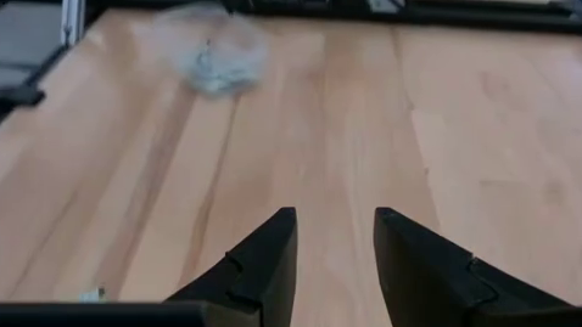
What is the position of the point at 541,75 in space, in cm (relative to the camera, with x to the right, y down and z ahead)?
(31.5, -11.0, 48.7)

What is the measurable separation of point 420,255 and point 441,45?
20.78 inches

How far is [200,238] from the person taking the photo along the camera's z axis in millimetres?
306

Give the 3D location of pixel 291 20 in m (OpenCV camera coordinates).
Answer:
(0.001, -0.213, 0.577)

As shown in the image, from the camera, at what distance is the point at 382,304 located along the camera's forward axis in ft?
0.897

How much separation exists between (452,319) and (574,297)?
0.949 feet

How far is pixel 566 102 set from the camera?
0.449 metres

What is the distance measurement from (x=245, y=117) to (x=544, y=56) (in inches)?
16.42

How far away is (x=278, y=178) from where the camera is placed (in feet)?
1.163

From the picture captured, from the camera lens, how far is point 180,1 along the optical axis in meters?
0.572

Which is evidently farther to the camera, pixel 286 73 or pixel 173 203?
pixel 286 73

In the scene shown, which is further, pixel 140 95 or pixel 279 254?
pixel 140 95

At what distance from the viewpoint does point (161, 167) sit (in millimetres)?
360

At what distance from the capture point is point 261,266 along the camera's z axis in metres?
0.071

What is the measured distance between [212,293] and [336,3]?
573mm

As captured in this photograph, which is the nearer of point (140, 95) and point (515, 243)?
point (515, 243)

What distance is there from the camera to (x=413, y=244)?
81 millimetres

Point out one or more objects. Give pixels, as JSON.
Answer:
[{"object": "see-through cup", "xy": [214, 50]}]
